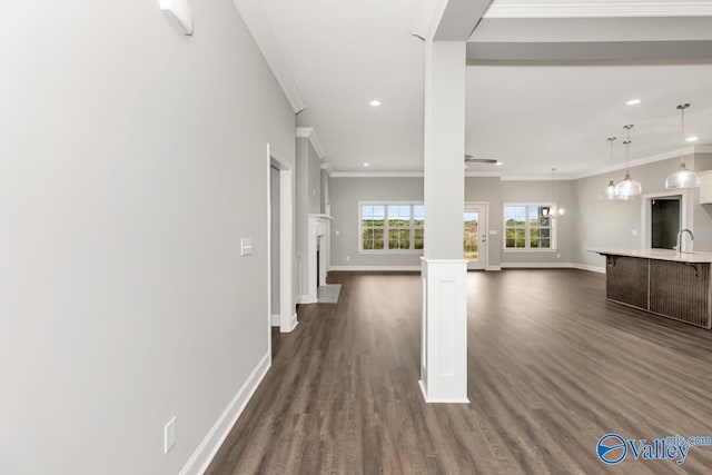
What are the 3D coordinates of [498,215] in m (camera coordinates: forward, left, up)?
(10.09, -4.21, 0.66)

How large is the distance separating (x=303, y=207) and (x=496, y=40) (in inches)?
132

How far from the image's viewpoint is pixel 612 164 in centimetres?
835

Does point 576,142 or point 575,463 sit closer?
point 575,463

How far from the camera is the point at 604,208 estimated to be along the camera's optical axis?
9180 mm

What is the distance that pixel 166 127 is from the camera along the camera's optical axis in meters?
1.42

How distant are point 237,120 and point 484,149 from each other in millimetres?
5966

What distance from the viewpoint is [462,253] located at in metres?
2.42

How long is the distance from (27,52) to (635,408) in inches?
136

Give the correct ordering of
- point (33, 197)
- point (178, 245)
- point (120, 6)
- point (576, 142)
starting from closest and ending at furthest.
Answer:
point (33, 197), point (120, 6), point (178, 245), point (576, 142)

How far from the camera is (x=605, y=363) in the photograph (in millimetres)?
3068

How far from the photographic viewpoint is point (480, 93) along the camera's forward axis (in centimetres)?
416

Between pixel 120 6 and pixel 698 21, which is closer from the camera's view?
pixel 120 6

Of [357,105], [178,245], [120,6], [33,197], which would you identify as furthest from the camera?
[357,105]

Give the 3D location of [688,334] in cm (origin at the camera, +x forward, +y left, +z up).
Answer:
(388, -377, -110)

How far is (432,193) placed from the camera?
7.95ft

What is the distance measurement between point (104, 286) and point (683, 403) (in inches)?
136

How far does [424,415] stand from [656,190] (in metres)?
8.44

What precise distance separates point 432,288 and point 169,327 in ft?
5.37

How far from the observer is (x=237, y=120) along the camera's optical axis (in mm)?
2230

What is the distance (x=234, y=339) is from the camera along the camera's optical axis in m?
2.21

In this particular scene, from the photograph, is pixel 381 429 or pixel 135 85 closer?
pixel 135 85

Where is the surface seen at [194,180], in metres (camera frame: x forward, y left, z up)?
(1.66, 0.79, 0.28)
